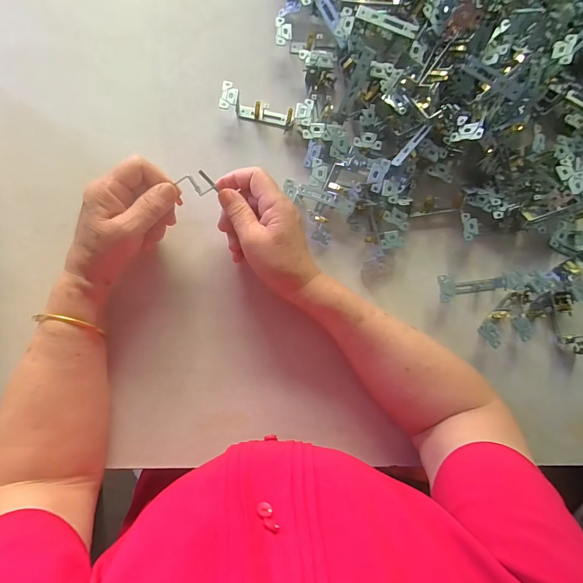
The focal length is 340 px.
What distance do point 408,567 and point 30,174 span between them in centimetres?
50.5

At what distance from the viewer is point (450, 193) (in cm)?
43.3

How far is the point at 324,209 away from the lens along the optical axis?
41.6cm

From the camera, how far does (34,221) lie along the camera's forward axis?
0.369 metres

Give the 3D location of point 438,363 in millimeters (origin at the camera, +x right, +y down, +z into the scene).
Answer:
(143, 72, 335)

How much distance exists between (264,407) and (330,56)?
416mm

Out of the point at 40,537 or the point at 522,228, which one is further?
the point at 522,228

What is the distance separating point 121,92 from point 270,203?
0.241 m

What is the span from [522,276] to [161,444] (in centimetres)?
46.1

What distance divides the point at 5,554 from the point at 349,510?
9.67 inches

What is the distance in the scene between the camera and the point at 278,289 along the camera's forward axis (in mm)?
339

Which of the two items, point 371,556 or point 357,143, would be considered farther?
point 357,143

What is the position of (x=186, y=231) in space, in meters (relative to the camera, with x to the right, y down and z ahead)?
(-0.120, -0.068, 0.383)

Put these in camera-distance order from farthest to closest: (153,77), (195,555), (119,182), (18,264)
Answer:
(153,77), (18,264), (119,182), (195,555)

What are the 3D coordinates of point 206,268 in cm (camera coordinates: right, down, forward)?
(-9.9, -2.5, 38.5)

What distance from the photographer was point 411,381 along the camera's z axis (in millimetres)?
339

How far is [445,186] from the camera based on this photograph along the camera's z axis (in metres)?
0.433

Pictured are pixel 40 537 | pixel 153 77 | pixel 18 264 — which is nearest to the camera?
pixel 40 537

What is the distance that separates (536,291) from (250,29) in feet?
1.532

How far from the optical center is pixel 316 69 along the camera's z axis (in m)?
0.415

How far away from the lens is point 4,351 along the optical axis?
1.175 ft

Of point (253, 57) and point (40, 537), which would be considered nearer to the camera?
point (40, 537)

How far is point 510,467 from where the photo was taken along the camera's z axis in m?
0.282
